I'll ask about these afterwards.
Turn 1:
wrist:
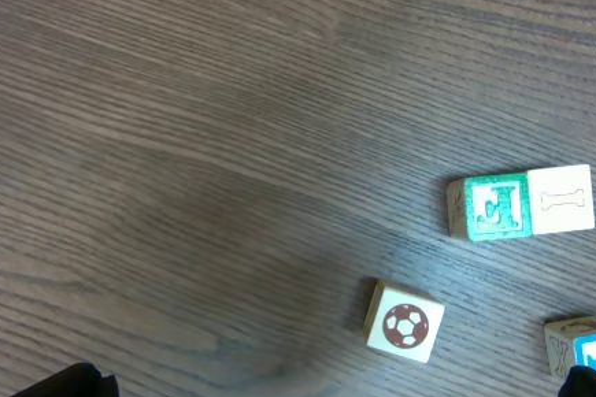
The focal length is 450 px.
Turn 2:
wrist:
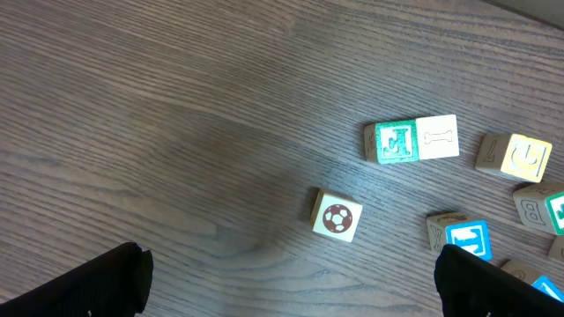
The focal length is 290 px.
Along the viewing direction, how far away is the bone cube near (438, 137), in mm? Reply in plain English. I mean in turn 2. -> From where the picture was taken, the bone cube near (438, 137) is about 208 mm away.
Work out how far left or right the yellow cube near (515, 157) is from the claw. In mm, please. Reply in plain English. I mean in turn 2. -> The side offset from the fingertips to the yellow cube near (515, 157) works out to 172 mm right.
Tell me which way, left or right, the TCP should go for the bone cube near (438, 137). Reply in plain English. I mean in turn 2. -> In the photo, the bone cube near (438, 137) is found to the right of the gripper.
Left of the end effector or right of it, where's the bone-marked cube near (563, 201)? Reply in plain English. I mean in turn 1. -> To bring the tool in line with the bone-marked cube near (563, 201), nudge it right.
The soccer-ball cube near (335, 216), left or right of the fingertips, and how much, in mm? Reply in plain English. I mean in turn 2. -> I need to move sideways to line up with the soccer-ball cube near (335, 216), and the move is 39 mm right.
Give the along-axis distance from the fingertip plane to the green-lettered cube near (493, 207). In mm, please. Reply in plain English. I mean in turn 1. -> The remaining forward travel before the fingers are even with the green-lettered cube near (493, 207) is 123 mm.
